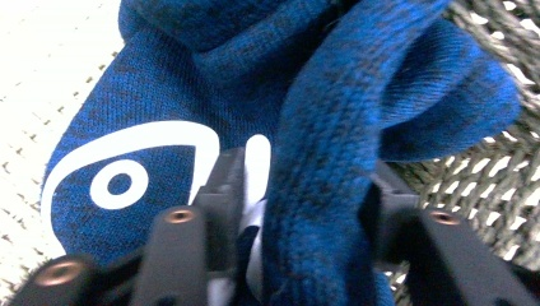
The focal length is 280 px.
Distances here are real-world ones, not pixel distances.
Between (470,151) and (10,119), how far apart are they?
0.241 metres

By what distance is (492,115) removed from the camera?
0.325ft

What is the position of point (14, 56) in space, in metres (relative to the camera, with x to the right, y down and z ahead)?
(-0.141, -0.053, 0.152)

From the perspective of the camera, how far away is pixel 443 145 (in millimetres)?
95

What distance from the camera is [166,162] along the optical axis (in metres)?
0.104

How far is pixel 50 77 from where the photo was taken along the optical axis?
15.3 cm

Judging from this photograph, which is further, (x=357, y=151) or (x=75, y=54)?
(x=75, y=54)

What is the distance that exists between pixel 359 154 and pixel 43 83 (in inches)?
6.85

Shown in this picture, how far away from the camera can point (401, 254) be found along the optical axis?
0.239 feet

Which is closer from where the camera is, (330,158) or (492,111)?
(330,158)

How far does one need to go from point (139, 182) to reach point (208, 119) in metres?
0.036

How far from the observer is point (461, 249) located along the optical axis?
0.058 metres

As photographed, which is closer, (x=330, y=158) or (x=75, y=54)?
(x=330, y=158)

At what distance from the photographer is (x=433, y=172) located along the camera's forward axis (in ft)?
0.486

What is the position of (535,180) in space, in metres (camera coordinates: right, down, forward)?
(0.107, 0.011, 0.111)

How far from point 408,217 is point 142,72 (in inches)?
4.18

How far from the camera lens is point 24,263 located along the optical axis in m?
0.146
